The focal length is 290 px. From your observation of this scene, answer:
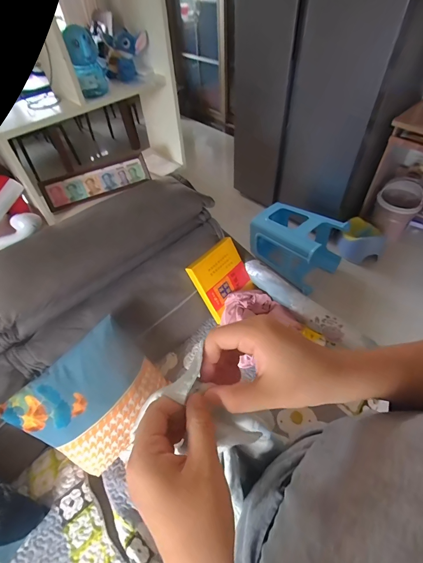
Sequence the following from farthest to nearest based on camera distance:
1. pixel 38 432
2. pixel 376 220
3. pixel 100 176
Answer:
pixel 376 220, pixel 100 176, pixel 38 432

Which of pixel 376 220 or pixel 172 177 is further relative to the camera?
pixel 376 220

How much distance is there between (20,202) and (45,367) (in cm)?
59.0

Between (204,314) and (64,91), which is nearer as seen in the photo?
(64,91)

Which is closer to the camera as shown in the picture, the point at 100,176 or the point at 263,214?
the point at 100,176

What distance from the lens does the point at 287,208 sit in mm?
2097

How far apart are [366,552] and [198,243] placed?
1.011 metres

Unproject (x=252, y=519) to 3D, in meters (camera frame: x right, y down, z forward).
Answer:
(0.047, 0.269, 0.332)

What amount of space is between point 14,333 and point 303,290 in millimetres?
1718

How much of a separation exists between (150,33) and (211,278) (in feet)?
2.938

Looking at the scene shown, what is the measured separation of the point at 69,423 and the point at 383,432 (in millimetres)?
817

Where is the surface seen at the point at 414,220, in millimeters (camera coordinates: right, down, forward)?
(1641, -491, 2372)

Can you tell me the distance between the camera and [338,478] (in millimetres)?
234

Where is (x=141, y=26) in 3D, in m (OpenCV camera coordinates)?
(-0.251, -0.921, 1.057)

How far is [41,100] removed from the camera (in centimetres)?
101.6

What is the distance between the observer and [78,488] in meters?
0.872

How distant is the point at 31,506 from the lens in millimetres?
821

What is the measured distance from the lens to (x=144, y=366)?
0.950m

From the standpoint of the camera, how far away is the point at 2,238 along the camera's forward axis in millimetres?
967

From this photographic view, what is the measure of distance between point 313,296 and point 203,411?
1.966 meters

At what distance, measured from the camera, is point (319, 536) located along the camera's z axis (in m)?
0.209

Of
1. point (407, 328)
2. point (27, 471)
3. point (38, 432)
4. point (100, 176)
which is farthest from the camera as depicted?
point (407, 328)

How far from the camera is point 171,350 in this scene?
1153mm
